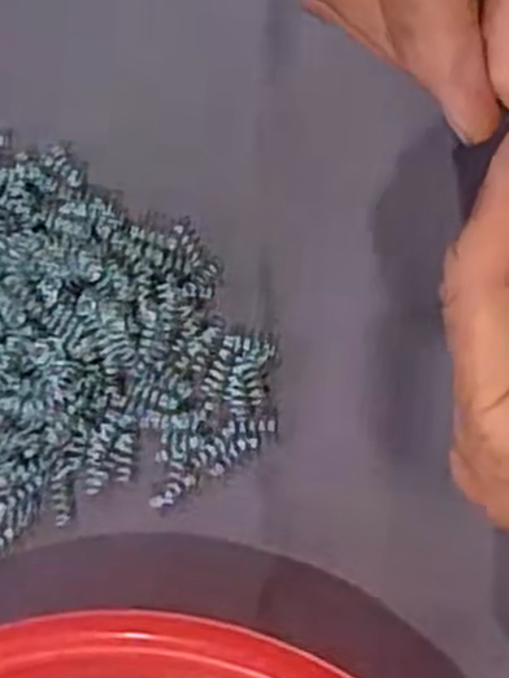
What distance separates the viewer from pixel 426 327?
0.24 m

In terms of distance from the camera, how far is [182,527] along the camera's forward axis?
257mm

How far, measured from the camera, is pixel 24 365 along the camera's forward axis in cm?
25.0

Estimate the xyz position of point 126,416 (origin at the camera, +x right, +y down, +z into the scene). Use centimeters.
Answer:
(-3.5, 2.0, 25.5)

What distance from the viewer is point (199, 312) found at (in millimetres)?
253

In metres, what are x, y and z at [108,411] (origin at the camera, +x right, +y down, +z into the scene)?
(-0.040, 0.018, 0.255)

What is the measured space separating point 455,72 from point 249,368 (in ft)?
0.41

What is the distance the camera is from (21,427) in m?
0.25

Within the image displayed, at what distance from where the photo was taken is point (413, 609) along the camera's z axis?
25.0 centimetres

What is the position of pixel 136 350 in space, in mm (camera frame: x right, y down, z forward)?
(-33, 2, 253)

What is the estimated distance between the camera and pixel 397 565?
0.820ft

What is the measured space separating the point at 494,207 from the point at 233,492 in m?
0.12

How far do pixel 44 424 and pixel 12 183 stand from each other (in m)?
0.07

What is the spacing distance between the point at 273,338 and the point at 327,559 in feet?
0.20

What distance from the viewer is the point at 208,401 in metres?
0.25

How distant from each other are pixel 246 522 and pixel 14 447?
6.7 centimetres

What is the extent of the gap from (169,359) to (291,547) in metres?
0.06

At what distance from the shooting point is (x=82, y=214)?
0.25 metres
